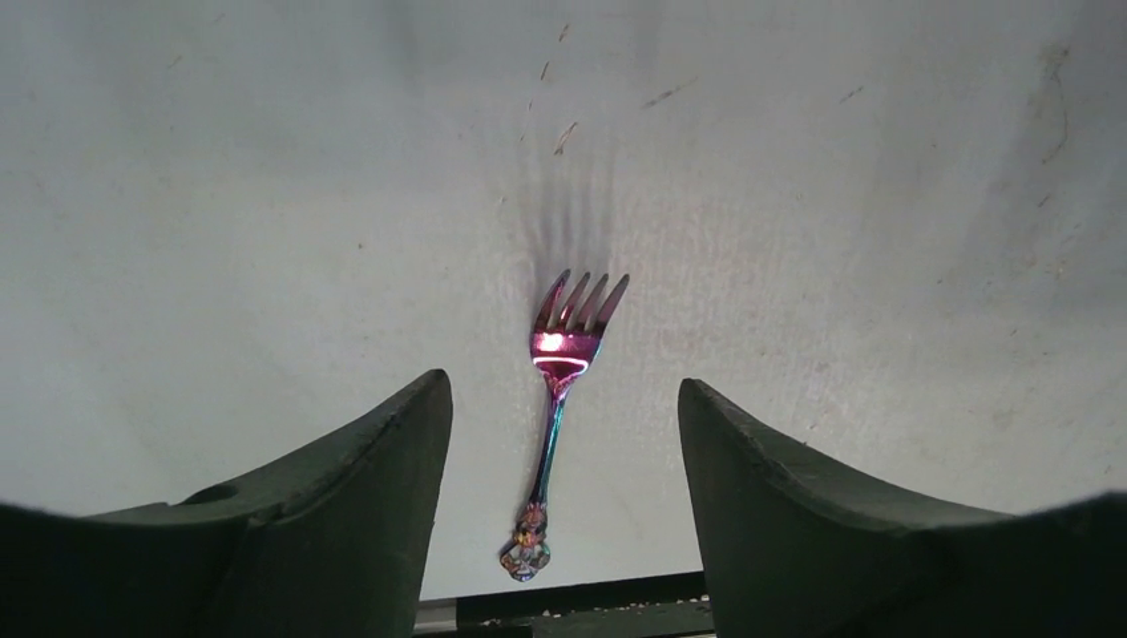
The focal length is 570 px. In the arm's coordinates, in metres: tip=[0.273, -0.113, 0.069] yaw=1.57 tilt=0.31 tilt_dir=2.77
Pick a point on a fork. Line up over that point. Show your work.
Fork: at (565, 342)
Going straight down, the gripper lands at: (542, 275)
Gap right in the image ~ 0.007 m
Gap up in the image ~ -0.028 m
Image right, in the arm's axes = (cos(yaw), sin(yaw)) = (cos(1.57), sin(1.57)) = (0.001, 1.000)
Image up, in the arm's axes = (-sin(yaw), cos(yaw)) = (-1.000, 0.001)
Move = gap right * image right + gap up * image up = 0.007 * (0.001, 1.000) + (-0.028) * (-1.000, 0.001) = (0.028, 0.007) m
New position = tip + move = (0.273, -0.113) + (0.028, 0.007) = (0.301, -0.106) m
Length of the move = sqrt(0.028**2 + 0.007**2) = 0.029 m
Lined up already (within 0.02 m)? 0.029 >= 0.02, so no
